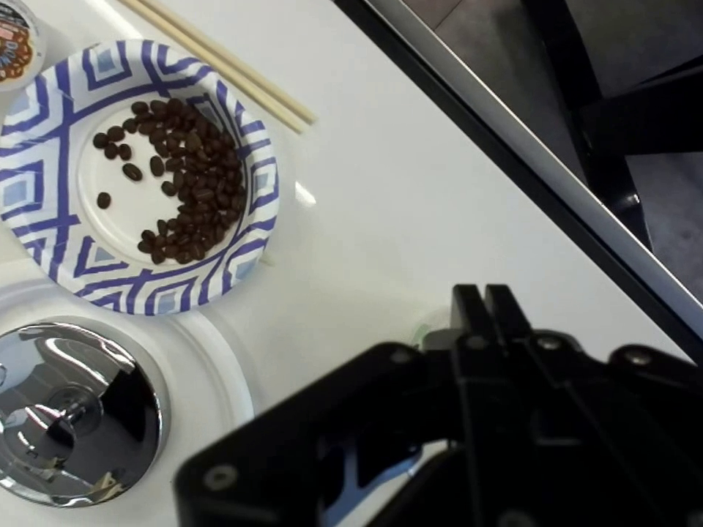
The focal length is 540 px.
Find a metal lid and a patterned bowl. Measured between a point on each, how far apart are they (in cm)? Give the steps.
Metal lid: pixel (64, 407), depth ≈ 34.5 cm
Patterned bowl: pixel (80, 238), depth ≈ 32.0 cm
Difference across the image ≈ 11.0 cm
Depth difference = 34.5 − 32.0 = 2.5 cm
Straight-line distance = √(difference across the image² + depth difference²) = √(11.0² + 2.5²) = 11.3 cm
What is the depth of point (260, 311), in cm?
35.5
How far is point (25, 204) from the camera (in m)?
0.298
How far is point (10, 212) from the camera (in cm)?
29.5
